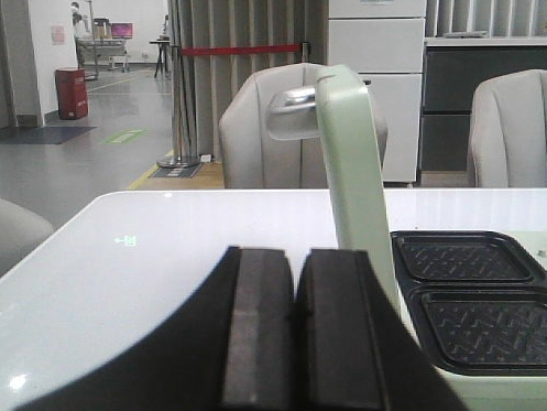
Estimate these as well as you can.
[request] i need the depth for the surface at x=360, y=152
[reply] about 0.314 meters
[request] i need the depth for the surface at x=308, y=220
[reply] about 0.802 meters
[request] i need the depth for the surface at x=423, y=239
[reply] about 0.581 meters
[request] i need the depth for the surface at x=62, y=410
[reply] about 0.066 meters
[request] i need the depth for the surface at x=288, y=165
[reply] about 1.669 meters
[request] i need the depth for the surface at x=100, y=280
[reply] about 0.639 meters
